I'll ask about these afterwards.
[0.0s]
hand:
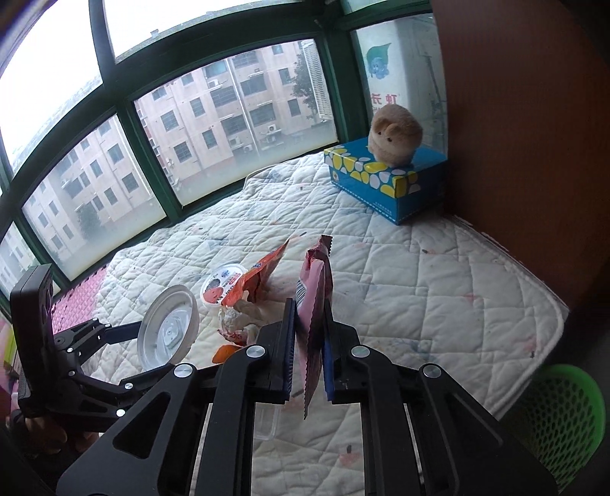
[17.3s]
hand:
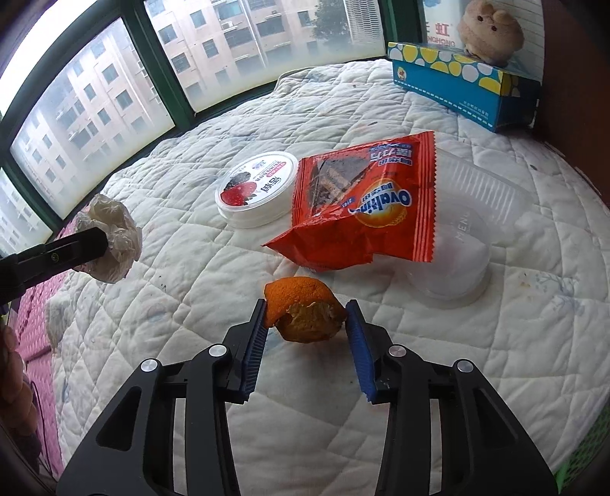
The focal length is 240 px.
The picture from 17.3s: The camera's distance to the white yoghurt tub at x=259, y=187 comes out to 20.1 centimeters.
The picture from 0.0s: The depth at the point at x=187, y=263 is 44.7 centimeters.
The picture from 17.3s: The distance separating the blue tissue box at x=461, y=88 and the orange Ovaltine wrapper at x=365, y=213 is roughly 26.5 centimeters.
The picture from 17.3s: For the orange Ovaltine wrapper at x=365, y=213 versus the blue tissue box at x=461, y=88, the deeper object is the blue tissue box.
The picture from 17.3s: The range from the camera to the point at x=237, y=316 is 15.2 centimeters.
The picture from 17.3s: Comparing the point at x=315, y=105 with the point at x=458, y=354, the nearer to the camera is the point at x=458, y=354.
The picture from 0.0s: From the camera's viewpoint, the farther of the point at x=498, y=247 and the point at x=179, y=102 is the point at x=179, y=102.
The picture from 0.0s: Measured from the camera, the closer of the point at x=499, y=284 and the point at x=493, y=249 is the point at x=499, y=284.
